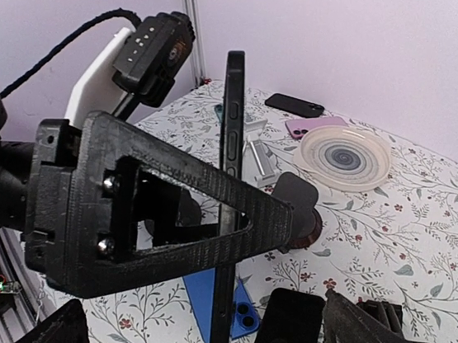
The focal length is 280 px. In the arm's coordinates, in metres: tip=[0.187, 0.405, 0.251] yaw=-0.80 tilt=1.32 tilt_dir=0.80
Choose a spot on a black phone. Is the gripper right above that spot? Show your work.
Black phone: at (285, 342)
Going straight down, the gripper lands at: (207, 322)
Gap right in the image ≈ 0.065 m
Gap up in the image ≈ 0.044 m, ignoring height (the point only appears below the landing spot because of the viewpoint)
Image right, in the arm's axes = (cos(yaw), sin(yaw)) = (cos(-0.80), sin(-0.80)) = (0.697, -0.717)
Image up, in the arm's axes = (-sin(yaw), cos(yaw)) = (0.717, 0.697)
Move = gap right * image right + gap up * image up = 0.065 * (0.697, -0.717) + 0.044 * (0.717, 0.697) = (0.077, -0.016) m
Goal = tip + move = (0.187, 0.405) + (0.077, -0.016) = (0.264, 0.389) m
Length of the move = sqrt(0.077^2 + (-0.016)^2) = 0.079 m
Lined up (within 0.02 m)? 0.079 >= 0.02, so no
